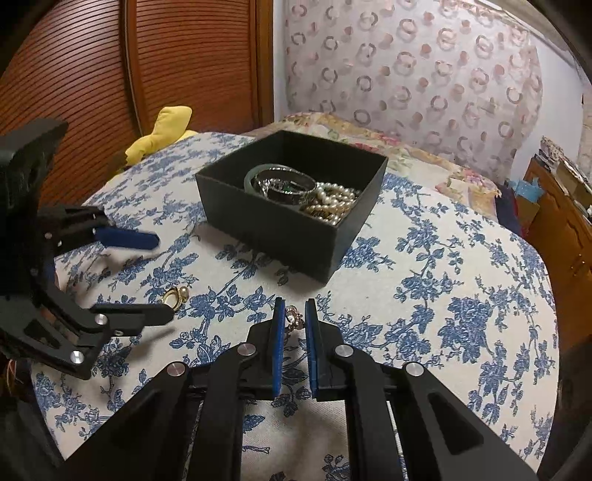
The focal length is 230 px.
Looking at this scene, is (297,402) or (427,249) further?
(427,249)

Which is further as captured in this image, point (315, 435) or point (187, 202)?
point (187, 202)

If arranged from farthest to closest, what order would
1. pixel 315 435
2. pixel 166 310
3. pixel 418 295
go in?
pixel 418 295 > pixel 166 310 > pixel 315 435

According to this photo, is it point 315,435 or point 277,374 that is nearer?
point 277,374

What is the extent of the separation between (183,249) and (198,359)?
0.10 m

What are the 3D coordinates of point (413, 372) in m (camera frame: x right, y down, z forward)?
(0.041, 0.042, 0.062)

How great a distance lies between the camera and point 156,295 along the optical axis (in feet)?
0.52

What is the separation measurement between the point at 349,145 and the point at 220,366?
8.62 inches

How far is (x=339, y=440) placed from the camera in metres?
0.09

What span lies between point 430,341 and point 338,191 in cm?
16.2

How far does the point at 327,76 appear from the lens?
1589mm

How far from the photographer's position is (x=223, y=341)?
0.14 meters

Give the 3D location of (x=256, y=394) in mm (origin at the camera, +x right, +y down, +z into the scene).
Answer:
(-13, 49, 65)

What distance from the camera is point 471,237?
204mm

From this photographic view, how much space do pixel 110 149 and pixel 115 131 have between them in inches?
2.75

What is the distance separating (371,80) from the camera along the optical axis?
1.44m

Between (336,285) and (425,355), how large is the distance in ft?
0.28

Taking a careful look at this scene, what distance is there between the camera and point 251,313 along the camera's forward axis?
150 mm

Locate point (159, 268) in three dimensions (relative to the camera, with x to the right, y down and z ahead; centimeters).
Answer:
(-11.9, 1.6, 17.5)

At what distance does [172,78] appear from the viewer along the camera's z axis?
62.7 cm

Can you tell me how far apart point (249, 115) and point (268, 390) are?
138.0 centimetres

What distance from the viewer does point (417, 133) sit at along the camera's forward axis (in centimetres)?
154.8

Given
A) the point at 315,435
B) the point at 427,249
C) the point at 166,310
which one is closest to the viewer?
the point at 315,435
